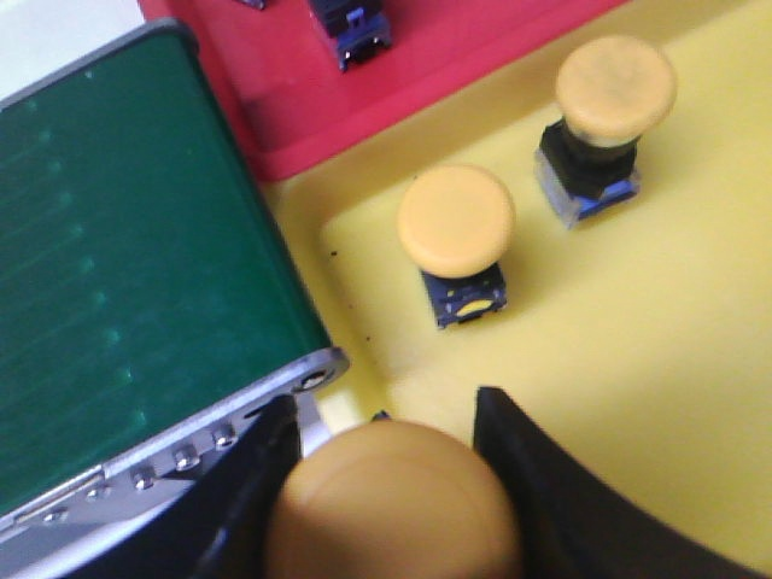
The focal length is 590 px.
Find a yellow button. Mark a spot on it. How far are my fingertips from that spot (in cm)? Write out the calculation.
Where the fingertips would meet: at (397, 438), depth ≈ 11.7 cm
Yellow button: at (456, 210), depth ≈ 18.9 cm
Ahead = object depth − fingertip depth = 18.9 − 11.7 = 7.2 cm
Right of the fingertips ≈ 2.1 cm
Down from the fingertips ≈ -5.3 cm
Straight-line distance = √(ahead² + right² + down²) = √(7.2² + 2.1² + (-5.3)²) = 9.2 cm
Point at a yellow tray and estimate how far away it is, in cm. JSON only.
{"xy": [631, 340], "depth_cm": 24.3}
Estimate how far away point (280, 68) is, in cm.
31.2
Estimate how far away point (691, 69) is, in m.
0.277
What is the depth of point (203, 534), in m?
0.069
